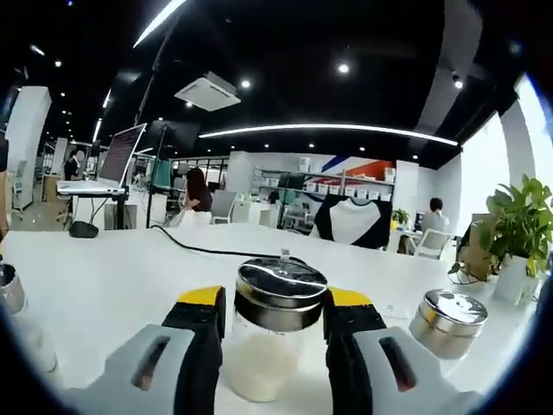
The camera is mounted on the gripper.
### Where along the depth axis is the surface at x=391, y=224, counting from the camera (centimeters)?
227.8 cm

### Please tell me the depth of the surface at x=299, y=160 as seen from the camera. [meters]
5.369 m

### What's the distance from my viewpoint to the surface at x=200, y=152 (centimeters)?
548.0 cm

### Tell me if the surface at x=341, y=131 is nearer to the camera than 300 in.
Yes

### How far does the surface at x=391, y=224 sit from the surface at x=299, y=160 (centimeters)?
364.3 cm

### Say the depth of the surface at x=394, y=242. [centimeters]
211.7 cm

